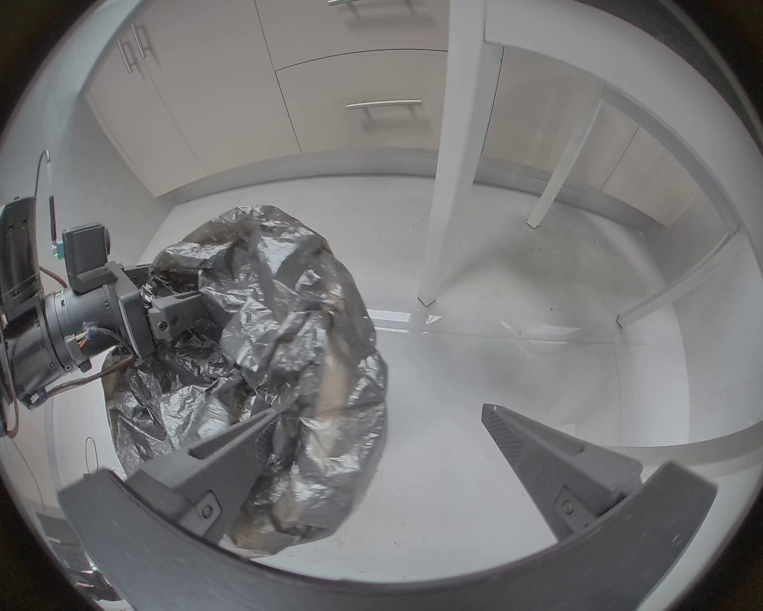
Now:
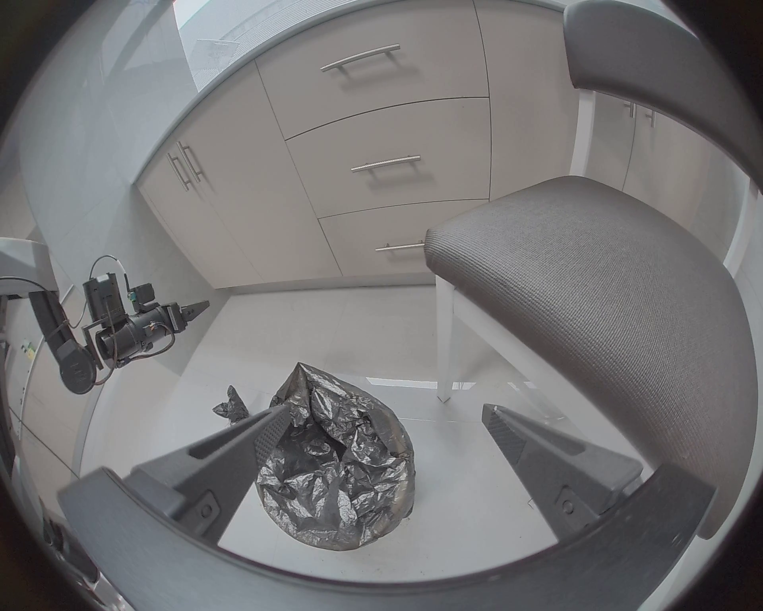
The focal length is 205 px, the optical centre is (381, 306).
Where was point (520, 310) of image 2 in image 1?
moved
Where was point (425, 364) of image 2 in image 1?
[402, 258]
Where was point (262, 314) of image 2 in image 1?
[205, 217]
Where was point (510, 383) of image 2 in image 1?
[512, 291]
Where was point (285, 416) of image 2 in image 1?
on the gripper
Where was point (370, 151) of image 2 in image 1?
out of view
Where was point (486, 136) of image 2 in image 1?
out of view
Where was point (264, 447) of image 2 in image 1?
on the gripper
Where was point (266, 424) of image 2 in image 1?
on the gripper
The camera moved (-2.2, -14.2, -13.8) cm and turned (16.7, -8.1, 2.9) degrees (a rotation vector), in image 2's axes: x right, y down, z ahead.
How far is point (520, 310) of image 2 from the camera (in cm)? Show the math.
Same point in image 1: it moved, so can't triangulate
Depth ~ 9.5 cm
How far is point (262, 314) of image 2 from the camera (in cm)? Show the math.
Same point in image 1: (205, 217)
Lens distortion: too large to triangulate
Depth ~ 85.5 cm
